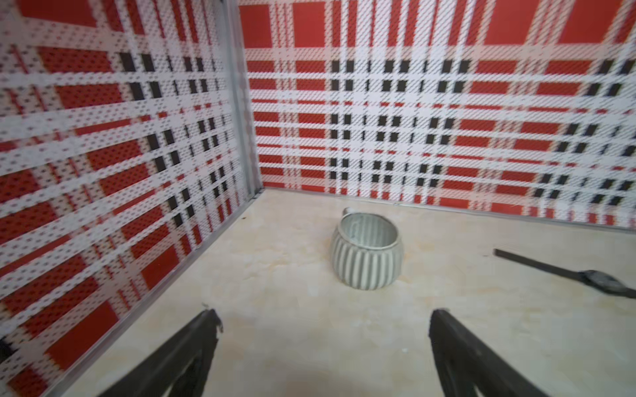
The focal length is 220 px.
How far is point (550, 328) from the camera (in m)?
0.271
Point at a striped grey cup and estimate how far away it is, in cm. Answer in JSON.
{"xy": [367, 248], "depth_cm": 27.4}
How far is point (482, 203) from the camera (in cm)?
54.7
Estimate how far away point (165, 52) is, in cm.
35.4
